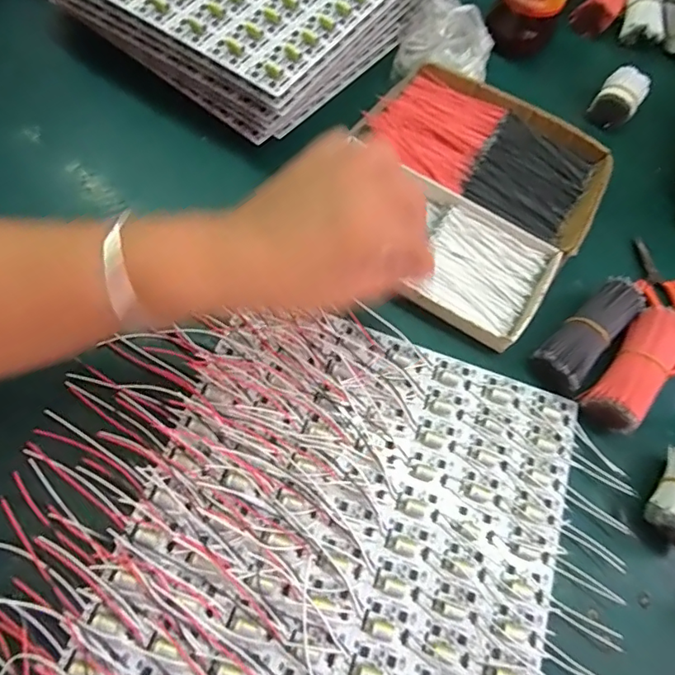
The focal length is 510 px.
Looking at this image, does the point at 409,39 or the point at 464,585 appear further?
the point at 409,39

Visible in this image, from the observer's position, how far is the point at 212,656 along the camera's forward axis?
0.27m

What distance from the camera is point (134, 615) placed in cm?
27.1

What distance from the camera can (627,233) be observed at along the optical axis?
409mm

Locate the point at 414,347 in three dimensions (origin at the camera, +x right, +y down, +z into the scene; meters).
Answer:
(0.054, 0.007, 0.355)

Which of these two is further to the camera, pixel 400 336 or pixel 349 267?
pixel 400 336

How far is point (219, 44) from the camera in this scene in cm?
36.8

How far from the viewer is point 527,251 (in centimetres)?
38.3

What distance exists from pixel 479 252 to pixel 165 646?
32.2cm

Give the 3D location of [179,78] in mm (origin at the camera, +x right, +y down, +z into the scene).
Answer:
(-129, -211, 415)

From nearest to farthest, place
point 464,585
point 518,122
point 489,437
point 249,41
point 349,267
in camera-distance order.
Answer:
point 349,267 → point 464,585 → point 489,437 → point 249,41 → point 518,122

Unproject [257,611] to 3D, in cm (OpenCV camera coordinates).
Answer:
(-4.4, 15.0, 27.9)

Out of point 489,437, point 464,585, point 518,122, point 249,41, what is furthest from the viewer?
point 518,122

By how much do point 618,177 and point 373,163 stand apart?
11.08 inches

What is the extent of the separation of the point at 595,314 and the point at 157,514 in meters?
0.31

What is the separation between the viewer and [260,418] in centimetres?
31.8

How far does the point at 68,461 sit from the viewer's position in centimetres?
30.2

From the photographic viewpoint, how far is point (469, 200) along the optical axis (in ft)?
1.30

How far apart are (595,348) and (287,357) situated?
20.4 centimetres

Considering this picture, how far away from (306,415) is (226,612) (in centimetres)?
11.9

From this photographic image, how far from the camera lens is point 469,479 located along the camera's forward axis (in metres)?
0.32

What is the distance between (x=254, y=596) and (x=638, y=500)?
0.24 m

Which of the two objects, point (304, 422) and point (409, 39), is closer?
point (304, 422)
